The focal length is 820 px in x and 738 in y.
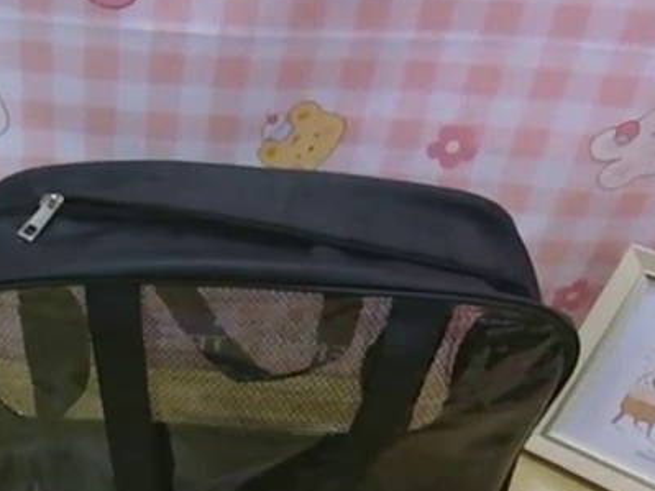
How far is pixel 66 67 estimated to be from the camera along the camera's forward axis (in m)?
0.604

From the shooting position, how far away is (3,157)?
63.1 centimetres

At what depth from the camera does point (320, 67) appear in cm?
63.9

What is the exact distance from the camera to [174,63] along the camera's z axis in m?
0.613

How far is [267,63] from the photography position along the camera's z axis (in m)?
0.627

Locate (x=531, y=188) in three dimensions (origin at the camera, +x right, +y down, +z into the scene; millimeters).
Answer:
(152, -45, 701)

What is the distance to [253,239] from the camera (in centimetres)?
45.4

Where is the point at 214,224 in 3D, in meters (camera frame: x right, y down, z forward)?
(-0.062, -0.013, 0.458)

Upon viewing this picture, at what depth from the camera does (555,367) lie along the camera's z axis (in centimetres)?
46.5

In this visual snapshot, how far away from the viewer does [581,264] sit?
2.418 ft

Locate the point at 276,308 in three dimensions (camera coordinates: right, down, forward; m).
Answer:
(-0.042, 0.059, 0.710)

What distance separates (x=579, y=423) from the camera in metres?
0.691
